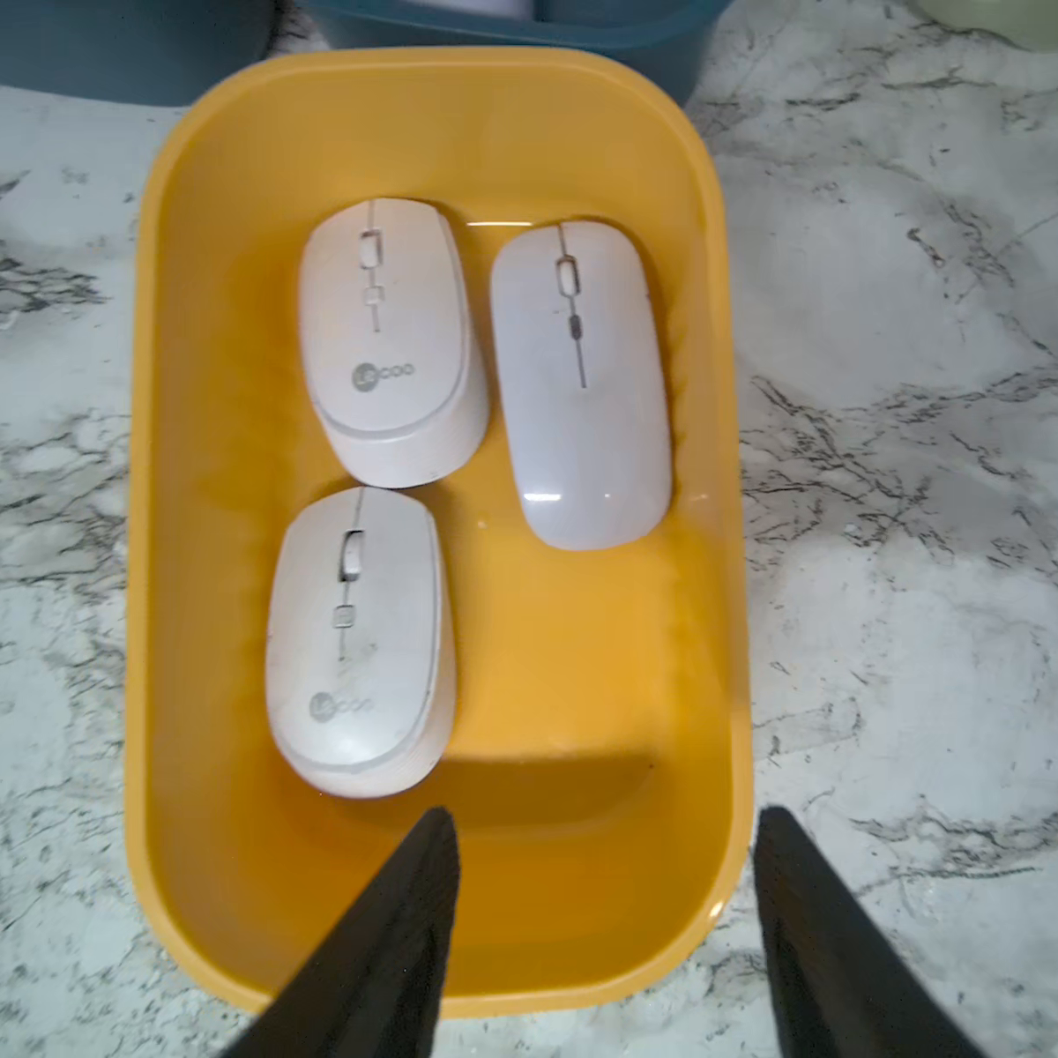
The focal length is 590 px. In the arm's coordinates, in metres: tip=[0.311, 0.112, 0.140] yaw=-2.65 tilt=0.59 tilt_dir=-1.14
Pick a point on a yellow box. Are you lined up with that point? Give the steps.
Yellow box: pixel (428, 90)
Going straight down, the gripper lands at: (601, 706)
Offset right in the image ~ -0.054 m
Offset up in the image ~ 0.173 m
Image right, in the arm's axes = (cos(yaw), sin(yaw)) = (cos(-2.65), sin(-2.65)) = (-0.882, -0.472)
Image up, in the arm's axes = (-sin(yaw), cos(yaw)) = (0.472, -0.882)
Move = offset right * image right + offset up * image up = -0.054 * (-0.882, -0.472) + 0.173 * (0.472, -0.882) = (0.129, -0.127) m
Target = tip + move = (0.311, 0.112) + (0.129, -0.127) = (0.440, -0.015) m
Length of the move = sqrt(0.129**2 + (-0.127)**2) = 0.181 m
Lined up (within 0.02 m)? 0.181 >= 0.02, so no
